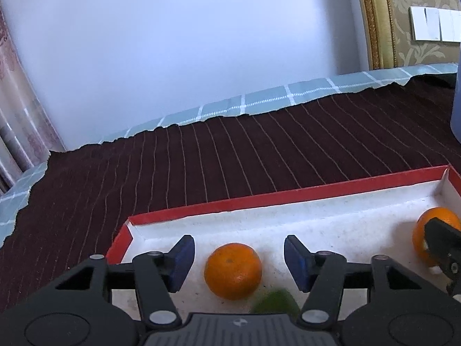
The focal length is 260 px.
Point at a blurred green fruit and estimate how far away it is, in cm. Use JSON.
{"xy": [277, 302], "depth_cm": 17.3}
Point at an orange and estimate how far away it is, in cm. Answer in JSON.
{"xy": [234, 270], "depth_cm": 17.3}
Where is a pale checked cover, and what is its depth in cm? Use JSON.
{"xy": [277, 100], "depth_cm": 45.5}
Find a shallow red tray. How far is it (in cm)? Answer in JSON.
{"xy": [277, 199], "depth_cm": 21.6}
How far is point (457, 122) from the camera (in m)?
0.243
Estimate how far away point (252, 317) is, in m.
0.062
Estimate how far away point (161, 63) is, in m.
0.726
